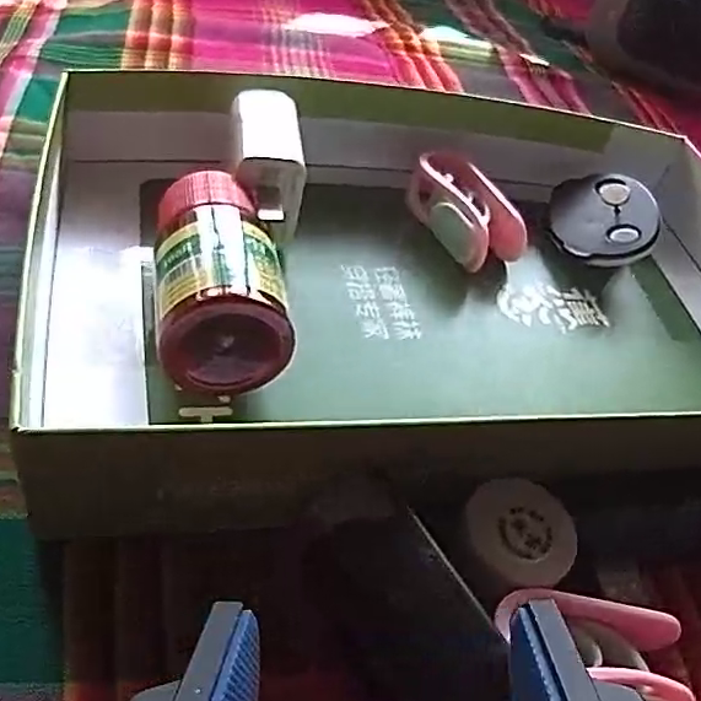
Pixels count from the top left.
Drag the red bottle seen at (217, 280) horizontally toward the nearest side edge of the frame. Which of its sides is at the front, left or right?
Answer: Left.
To approach the white disc from the side away from the red bottle seen at (217, 280), do I come in from the right or left, in the camera view?
Answer: Right.
In a list sorted by decreasing x-coordinate, would an object exactly at the image centre come after or before the pink clip?
Answer: After.
Is the white charger's center x pixel coordinate greater than the black bar's?
Answer: No.
If the image is cropped to the columns between its left edge and the white charger's center, is the black bar's center inside the crop?
Answer: No.
If the gripper were lined up over the white disc but meant to reach the pink clip, which way should it shift in the image, right or left?
Answer: Right.
